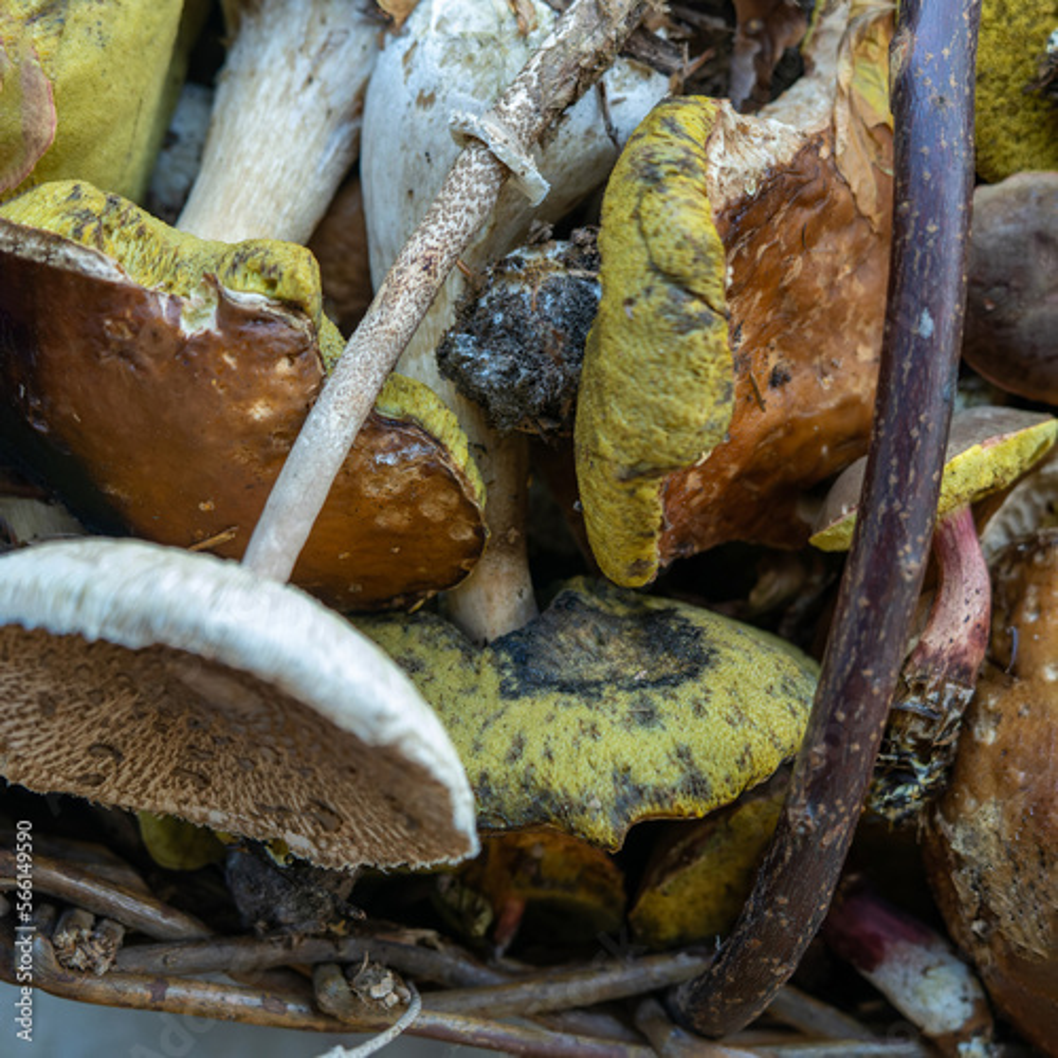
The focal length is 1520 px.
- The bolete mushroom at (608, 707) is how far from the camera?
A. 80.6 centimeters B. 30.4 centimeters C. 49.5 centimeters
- B
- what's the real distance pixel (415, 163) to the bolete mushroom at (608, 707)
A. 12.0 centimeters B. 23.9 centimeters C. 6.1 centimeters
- A
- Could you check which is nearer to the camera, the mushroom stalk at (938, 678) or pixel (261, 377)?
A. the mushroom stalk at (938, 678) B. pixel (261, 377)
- B
